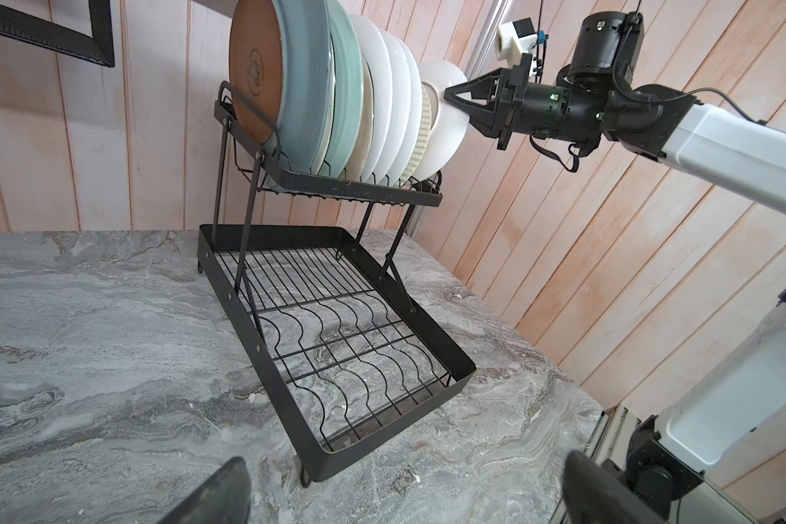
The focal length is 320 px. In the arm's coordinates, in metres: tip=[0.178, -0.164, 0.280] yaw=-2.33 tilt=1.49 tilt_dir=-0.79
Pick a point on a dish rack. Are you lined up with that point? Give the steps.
Dish rack: at (359, 365)
Going straight down, the gripper lands: below the picture
Gap right in the picture ≈ 0.027 m
Gap up in the picture ≈ 0.317 m
Picture right, in the arm's axes = (cos(yaw), sin(yaw)) = (cos(-2.33), sin(-2.33)) = (-0.688, -0.725)
Picture up, in the arm's axes = (-sin(yaw), cos(yaw)) = (0.725, -0.688)
Move = gap right * picture right + gap up * picture up = 0.027 * (-0.688, -0.725) + 0.317 * (0.725, -0.688) = (0.211, -0.238) m
Goal = tip + move = (0.178, -0.164) + (0.211, -0.238) = (0.389, -0.402) m
Distance to move = sqrt(0.211^2 + (-0.238)^2) = 0.318 m
Lined up (within 0.02 m)? 0.318 >= 0.02, so no
